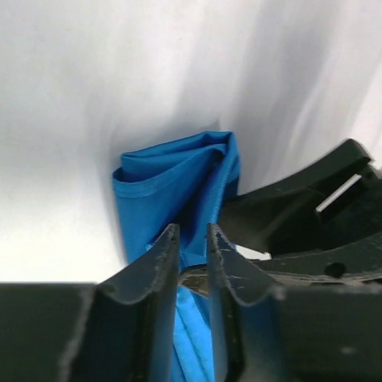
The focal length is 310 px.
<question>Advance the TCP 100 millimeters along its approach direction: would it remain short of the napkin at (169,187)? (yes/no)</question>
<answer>No.</answer>
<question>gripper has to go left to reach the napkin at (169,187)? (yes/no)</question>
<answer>Yes.</answer>
